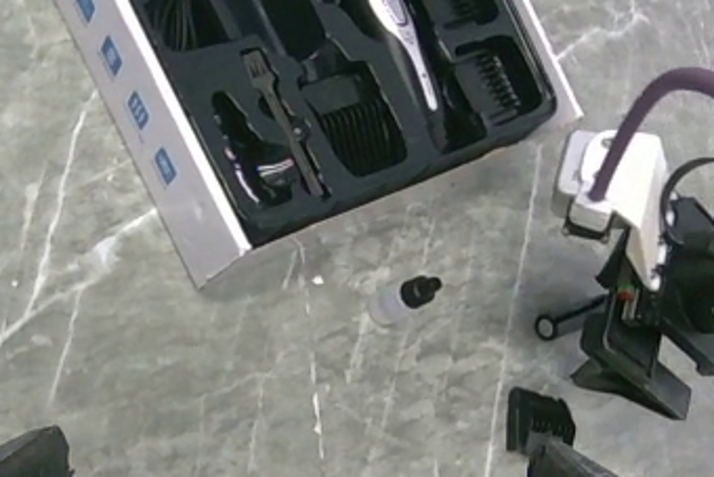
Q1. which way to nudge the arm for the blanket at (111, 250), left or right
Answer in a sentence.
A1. I can't tell, because I don't see any blanket.

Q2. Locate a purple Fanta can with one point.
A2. This image doesn't seem to have a purple Fanta can in it.

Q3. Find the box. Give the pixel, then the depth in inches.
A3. (112, 80), 16.1 in

